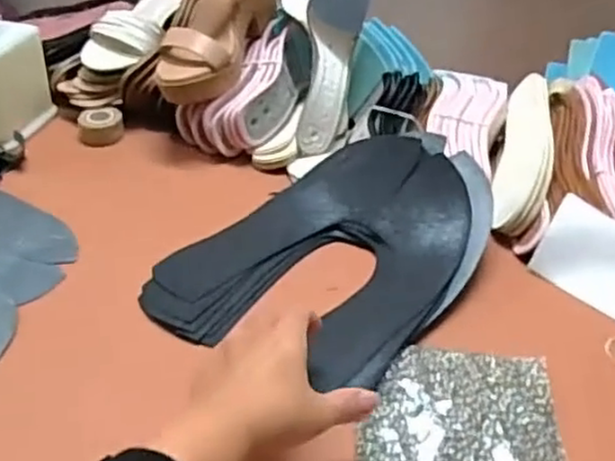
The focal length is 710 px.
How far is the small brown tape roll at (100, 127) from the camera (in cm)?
79.4
